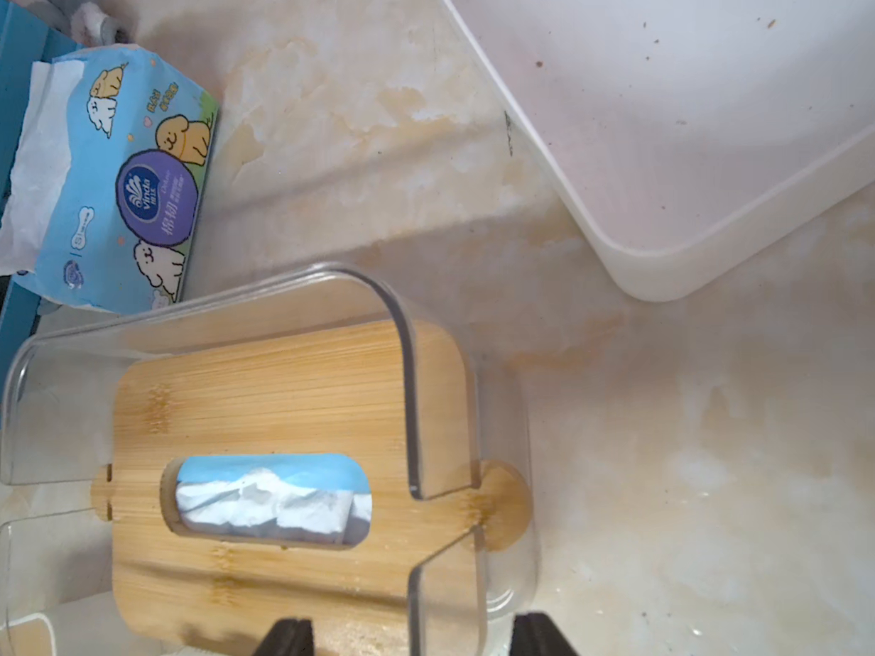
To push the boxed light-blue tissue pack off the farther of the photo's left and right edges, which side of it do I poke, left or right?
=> left
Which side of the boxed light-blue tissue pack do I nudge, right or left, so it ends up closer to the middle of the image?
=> left
